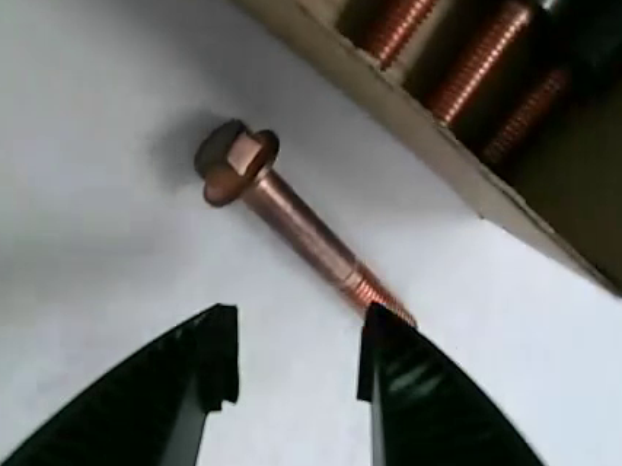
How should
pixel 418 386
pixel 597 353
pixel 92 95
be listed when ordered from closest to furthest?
1. pixel 418 386
2. pixel 92 95
3. pixel 597 353

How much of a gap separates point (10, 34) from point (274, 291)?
0.087 m

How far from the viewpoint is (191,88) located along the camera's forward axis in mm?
152

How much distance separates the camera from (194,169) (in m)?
0.156

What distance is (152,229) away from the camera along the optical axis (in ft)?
0.519

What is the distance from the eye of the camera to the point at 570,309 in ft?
0.663

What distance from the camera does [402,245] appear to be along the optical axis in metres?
0.179

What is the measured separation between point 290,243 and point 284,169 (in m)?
0.020

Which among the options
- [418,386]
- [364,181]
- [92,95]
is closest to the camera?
[418,386]

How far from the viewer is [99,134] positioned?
0.149 m

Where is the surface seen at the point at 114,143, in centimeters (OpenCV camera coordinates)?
(-4.6, -2.1, 15.0)

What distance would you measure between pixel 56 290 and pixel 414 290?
95 mm

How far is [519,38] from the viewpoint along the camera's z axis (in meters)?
0.163

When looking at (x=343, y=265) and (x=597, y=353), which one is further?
(x=597, y=353)

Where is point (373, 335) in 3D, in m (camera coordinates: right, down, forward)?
(0.012, 0.020, 0.126)

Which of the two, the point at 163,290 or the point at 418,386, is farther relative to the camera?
the point at 163,290

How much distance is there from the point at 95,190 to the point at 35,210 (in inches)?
0.56

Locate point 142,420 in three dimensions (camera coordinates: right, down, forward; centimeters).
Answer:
(-2.6, 2.9, 9.9)

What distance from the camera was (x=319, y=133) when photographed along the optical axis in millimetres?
164

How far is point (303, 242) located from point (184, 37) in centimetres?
5.5

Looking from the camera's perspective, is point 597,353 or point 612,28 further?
point 597,353

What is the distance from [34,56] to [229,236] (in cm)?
6.1

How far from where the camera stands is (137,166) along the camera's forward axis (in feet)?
0.502
